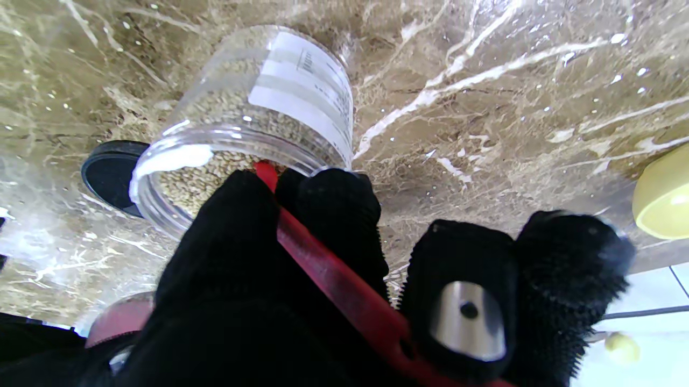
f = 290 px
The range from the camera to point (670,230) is 0.234 m.
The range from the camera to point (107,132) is 0.202 m.
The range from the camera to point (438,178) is 0.239 m.
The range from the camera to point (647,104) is 0.181 m.
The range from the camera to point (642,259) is 0.372 m.
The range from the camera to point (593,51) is 0.156 m.
